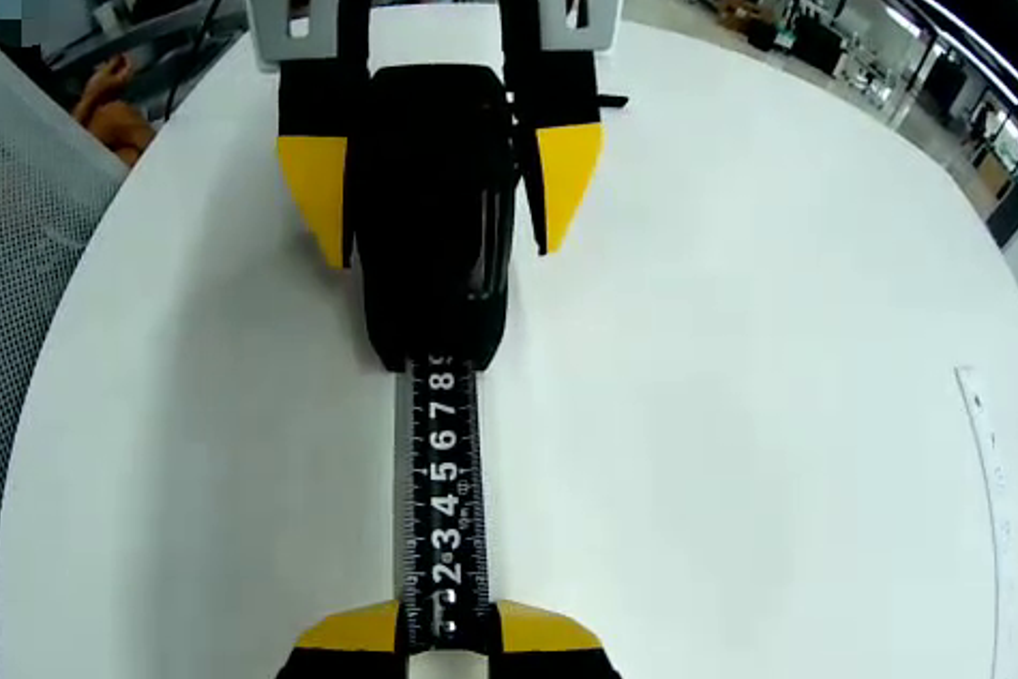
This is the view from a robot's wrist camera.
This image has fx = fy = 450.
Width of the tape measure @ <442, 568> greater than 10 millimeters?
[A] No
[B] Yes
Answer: [B]
